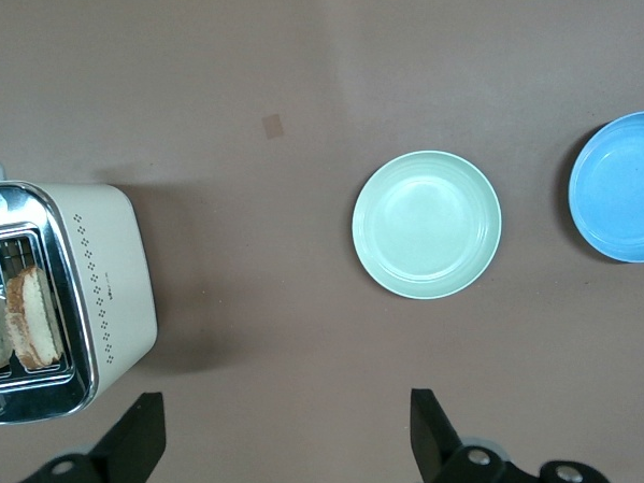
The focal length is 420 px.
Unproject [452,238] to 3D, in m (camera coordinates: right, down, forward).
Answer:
(0.178, -0.004, 0.572)

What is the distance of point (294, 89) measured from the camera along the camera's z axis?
1.825 ft

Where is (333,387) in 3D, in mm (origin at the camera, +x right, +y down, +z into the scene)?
(17, 214, 609)

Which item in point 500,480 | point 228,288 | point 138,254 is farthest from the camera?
point 228,288

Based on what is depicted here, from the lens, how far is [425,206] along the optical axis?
1.864 feet

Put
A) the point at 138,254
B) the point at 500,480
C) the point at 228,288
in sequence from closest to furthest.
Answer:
the point at 500,480
the point at 138,254
the point at 228,288

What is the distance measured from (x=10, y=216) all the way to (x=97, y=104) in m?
0.230

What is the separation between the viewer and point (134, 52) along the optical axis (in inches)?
21.74

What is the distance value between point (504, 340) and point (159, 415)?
0.558 metres

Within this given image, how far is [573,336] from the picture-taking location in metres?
0.594

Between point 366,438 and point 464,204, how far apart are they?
0.370 meters

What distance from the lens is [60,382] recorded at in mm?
421

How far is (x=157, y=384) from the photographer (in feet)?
2.004

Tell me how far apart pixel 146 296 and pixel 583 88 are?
0.643m

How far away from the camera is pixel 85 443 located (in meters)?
0.621

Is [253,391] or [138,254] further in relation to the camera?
[253,391]

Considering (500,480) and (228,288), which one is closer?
(500,480)

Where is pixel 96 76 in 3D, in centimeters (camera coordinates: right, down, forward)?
(-30.6, -22.3, 55.7)

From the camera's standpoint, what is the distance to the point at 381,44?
1.800 ft

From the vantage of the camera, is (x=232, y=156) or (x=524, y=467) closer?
(x=232, y=156)

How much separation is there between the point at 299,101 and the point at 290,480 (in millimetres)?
556

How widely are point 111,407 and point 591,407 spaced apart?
709 mm

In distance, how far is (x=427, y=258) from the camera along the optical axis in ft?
1.888
